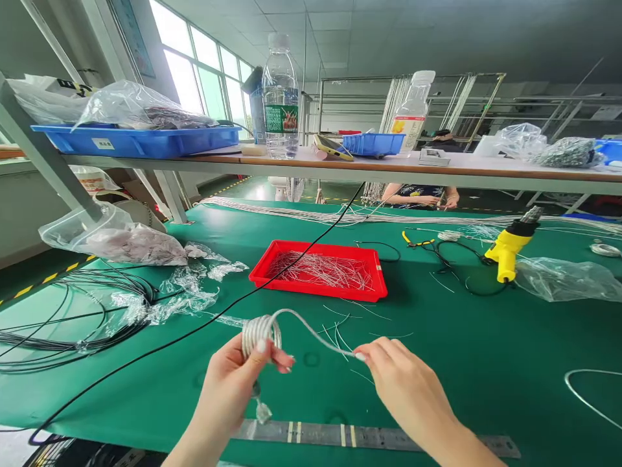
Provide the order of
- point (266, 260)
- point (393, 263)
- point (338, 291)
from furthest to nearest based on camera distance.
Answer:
1. point (393, 263)
2. point (266, 260)
3. point (338, 291)

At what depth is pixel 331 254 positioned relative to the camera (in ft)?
2.477

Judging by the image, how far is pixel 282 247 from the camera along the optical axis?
75.4cm

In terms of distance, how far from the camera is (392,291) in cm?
64.0

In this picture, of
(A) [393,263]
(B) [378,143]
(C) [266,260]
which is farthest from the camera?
(A) [393,263]

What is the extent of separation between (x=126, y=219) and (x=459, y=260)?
112.4 cm

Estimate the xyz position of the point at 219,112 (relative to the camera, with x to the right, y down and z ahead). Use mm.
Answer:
(-2034, -3522, 4524)

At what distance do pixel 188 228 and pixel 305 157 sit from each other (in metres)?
0.784

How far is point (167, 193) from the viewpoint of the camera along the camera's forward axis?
2.770 ft

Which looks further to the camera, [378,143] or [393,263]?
[393,263]

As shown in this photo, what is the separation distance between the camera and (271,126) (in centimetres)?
37.6

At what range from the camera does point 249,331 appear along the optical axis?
24.9 cm

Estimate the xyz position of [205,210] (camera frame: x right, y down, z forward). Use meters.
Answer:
(-0.567, -0.163, 1.104)

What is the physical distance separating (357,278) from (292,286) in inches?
8.52

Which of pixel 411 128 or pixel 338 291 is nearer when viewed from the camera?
pixel 411 128

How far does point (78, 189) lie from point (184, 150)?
35.6 centimetres

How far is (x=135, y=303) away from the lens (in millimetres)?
522

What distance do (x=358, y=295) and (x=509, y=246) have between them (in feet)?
1.928

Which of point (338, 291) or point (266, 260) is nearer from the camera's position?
point (338, 291)

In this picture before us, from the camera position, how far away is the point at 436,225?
105.4cm

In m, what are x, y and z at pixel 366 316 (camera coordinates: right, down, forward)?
(0.141, 0.279, 0.538)

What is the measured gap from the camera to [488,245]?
918 millimetres

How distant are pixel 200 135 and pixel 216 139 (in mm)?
67
